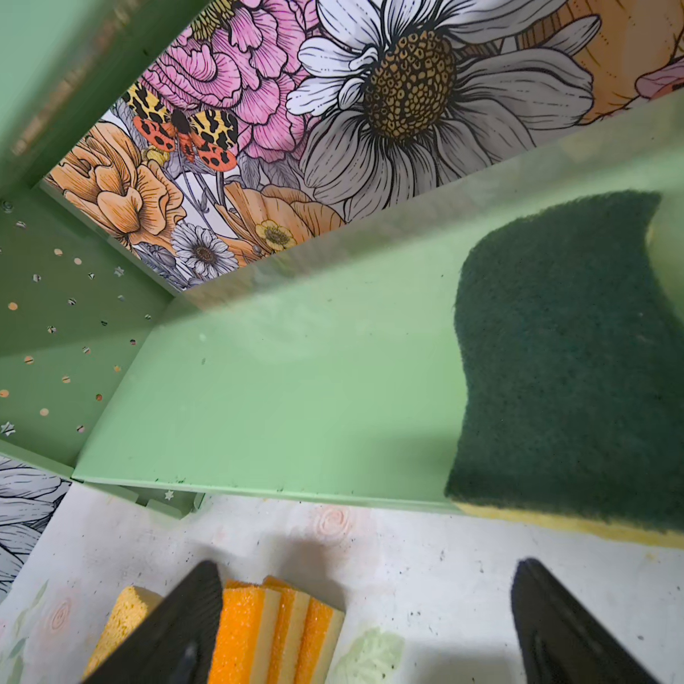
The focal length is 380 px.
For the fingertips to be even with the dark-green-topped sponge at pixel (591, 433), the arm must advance 2.2 cm.
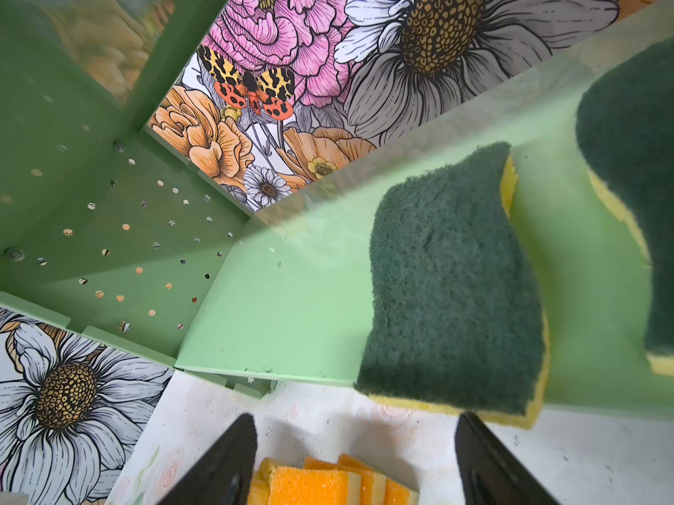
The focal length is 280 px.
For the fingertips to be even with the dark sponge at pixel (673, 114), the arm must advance 3.7 cm.
